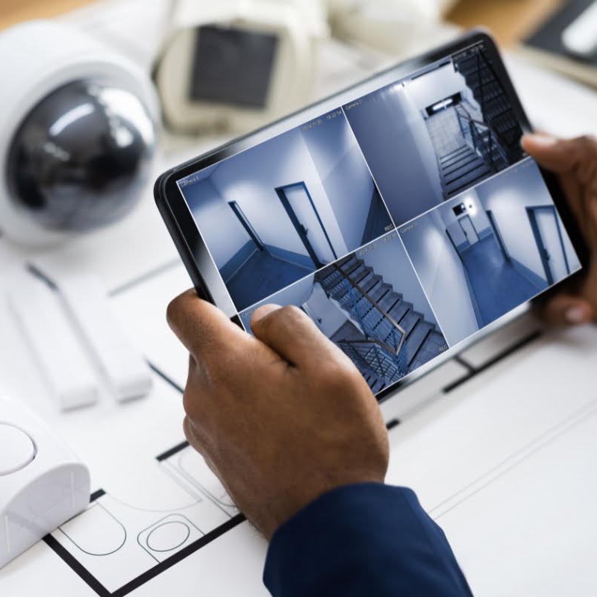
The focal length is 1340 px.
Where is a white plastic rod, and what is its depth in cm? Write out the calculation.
Location: (53, 342)
Endpoints: (20, 276), (85, 404)
Span in the image = √((85 − 20)² + (404 − 276)²) = 144 px
Real span ≈ 7.9 cm
Distance from the camera = focal length × real span ÷ span in the image = 1340 × 7.9 ÷ 144 = 73.5 cm
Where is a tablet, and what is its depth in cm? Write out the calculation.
Location: (380, 213)
Endpoints: (176, 242), (560, 192)
Span in the image = √((560 − 176)² + (242 − 192)²) = 387 px
Real span ≈ 19.6 cm
Distance from the camera = focal length × real span ÷ span in the image = 1340 × 19.6 ÷ 387 = 67.9 cm
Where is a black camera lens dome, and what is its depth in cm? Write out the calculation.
Location: (80, 156)
Endpoints: (27, 213), (136, 97)
Span in the image = √((136 − 27)² + (213 − 97)²) = 159 px
Real span ≈ 9.1 cm
Distance from the camera = focal length × real span ÷ span in the image = 1340 × 9.1 ÷ 159 = 76.7 cm
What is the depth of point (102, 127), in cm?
76.1
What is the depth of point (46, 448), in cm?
63.8
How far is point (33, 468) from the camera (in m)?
0.627
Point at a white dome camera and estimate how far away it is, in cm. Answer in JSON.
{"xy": [24, 128], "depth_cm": 76.1}
